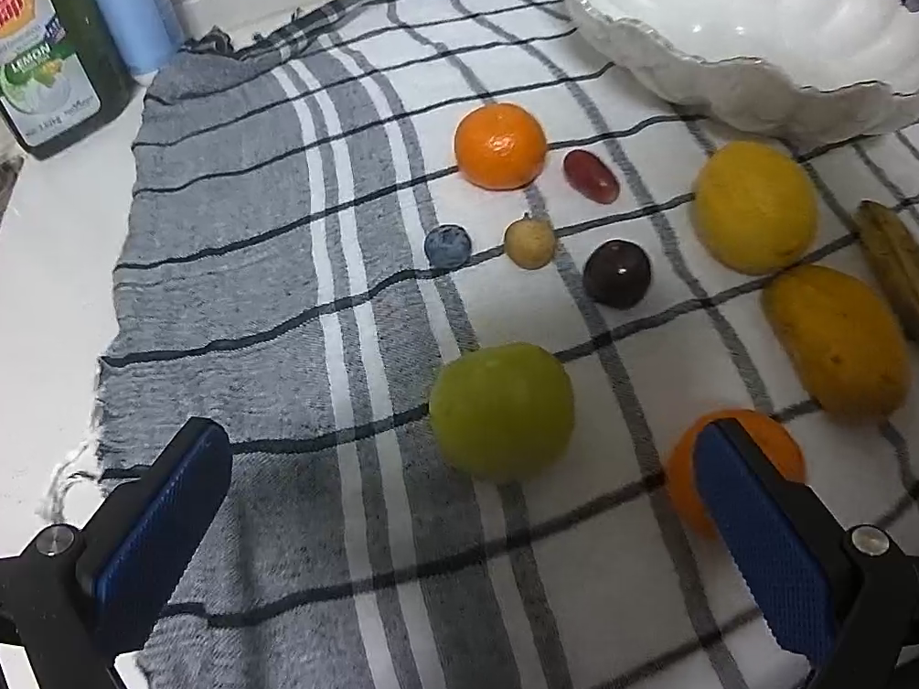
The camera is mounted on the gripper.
(1) What would you say the width of the green apple near [501, 406] is, in m? Reply in plain English.
Solution: 0.046 m or so.
(2) How far off is the white scalloped bowl near [765, 35] from whoever took this picture, in m? Reply in plain English.
Solution: It's 0.369 m away.
